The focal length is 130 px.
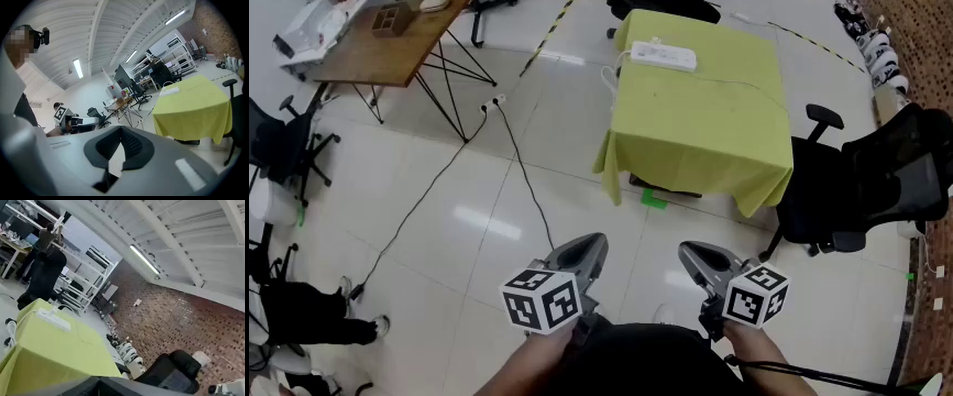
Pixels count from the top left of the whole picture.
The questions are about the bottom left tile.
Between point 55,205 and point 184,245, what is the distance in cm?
433.1

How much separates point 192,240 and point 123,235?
2.14 metres

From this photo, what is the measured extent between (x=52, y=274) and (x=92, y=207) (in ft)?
10.15

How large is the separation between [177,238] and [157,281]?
7.314 ft

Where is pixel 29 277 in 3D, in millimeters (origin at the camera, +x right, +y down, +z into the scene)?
(-2260, -565, 2755)

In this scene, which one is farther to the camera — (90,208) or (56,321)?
(90,208)

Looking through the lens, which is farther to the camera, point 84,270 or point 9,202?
point 84,270

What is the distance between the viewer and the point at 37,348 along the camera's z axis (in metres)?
0.42

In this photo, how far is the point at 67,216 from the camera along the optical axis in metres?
5.49

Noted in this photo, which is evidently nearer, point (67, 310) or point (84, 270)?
point (67, 310)

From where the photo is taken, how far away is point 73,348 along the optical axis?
2.027ft

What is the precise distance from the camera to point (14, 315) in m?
1.49

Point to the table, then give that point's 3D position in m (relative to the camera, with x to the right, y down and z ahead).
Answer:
[49,352], at (-0.292, 0.221, 0.451)

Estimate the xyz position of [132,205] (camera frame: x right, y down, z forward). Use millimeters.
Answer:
(243, -1764, 2325)

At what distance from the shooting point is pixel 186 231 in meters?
2.36

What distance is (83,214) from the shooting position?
367.3cm

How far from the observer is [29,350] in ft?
1.24

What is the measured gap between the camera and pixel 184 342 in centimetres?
267.5
